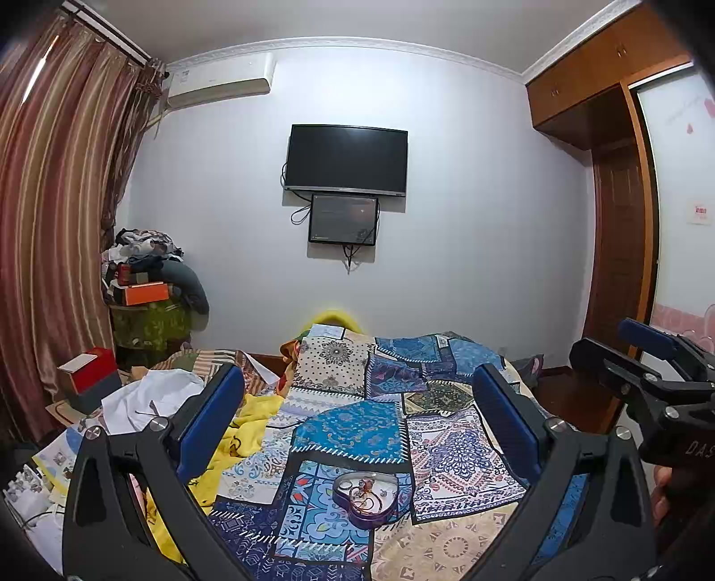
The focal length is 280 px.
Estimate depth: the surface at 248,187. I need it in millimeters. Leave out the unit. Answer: 1596
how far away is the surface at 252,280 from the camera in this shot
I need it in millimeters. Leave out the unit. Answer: 1683
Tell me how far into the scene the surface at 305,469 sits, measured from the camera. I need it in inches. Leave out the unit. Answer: 14.9
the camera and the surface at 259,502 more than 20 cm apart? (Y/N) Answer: Y
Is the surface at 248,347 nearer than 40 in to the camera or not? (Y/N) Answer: N
